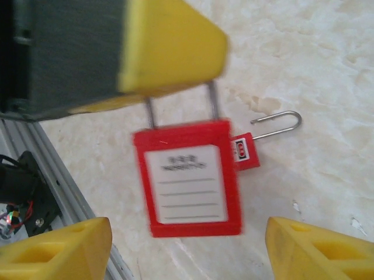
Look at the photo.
Gripper aimed at the padlock located at (189,177), within 1.3 centimetres?
Answer: No
Report the depth value at the padlock located at (189,177). In cm, please. Round it. Write numbers in words.
Answer: Eight centimetres
